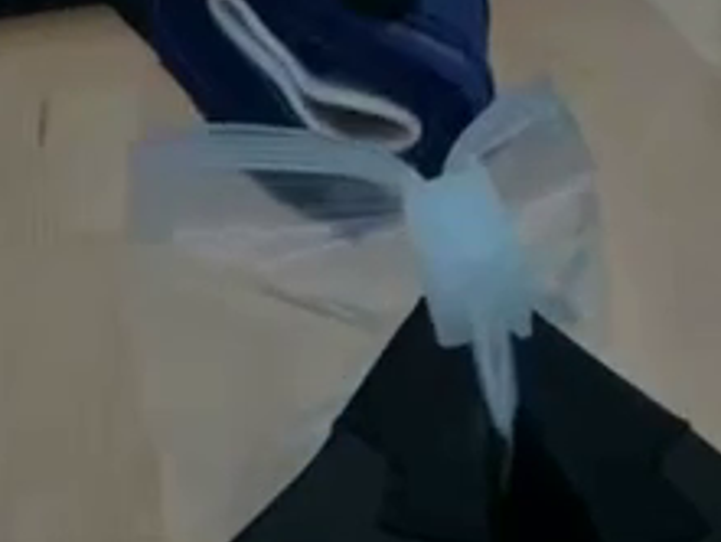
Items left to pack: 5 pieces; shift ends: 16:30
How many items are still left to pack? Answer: There are 5 pieces left to pack.
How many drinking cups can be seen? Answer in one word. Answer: Zero
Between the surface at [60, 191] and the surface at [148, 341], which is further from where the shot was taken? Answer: the surface at [60, 191]
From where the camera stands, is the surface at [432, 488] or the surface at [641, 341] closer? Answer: the surface at [432, 488]
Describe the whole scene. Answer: A black gripper with pale blue tips comes in from the bottom and seems to pinch a sheet of thin, see-through plastic. Just beyond it is something dark blue and fabric-like with a white edge. Everything is over a light tan surface, and the picture is a bit blurry.
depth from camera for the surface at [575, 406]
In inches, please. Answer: 3.1 in
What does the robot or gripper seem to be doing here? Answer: Handling thin, see-through plastic
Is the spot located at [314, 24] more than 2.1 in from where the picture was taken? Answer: yep
